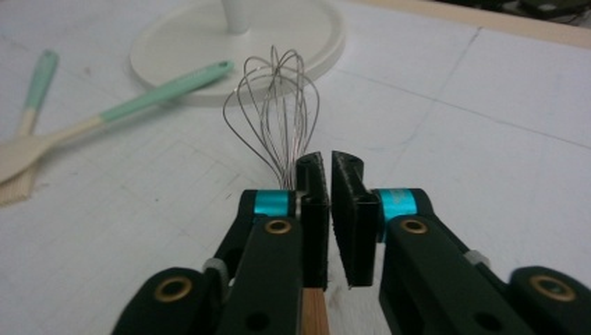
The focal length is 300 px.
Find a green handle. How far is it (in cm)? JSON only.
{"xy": [187, 83], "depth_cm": 22.8}
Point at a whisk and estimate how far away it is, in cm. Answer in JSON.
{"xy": [279, 108], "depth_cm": 23.2}
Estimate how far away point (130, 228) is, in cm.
17.2
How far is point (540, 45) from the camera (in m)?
0.265
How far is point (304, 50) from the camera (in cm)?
26.2
